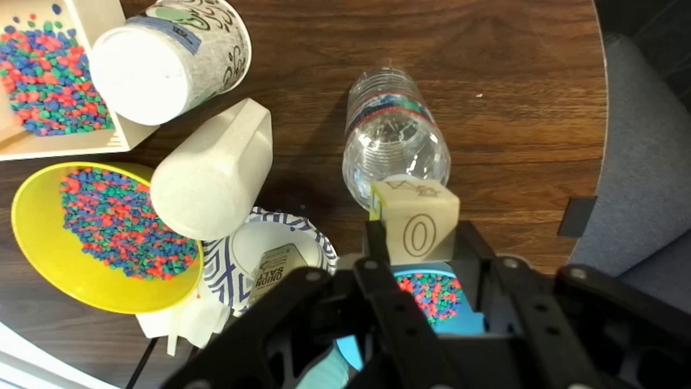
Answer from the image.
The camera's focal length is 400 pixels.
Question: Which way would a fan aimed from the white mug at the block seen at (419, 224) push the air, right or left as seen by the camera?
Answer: right

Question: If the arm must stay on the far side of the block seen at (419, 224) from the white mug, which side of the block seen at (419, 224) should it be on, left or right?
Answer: right

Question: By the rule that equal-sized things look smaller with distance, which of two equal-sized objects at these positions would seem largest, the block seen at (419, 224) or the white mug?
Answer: the block

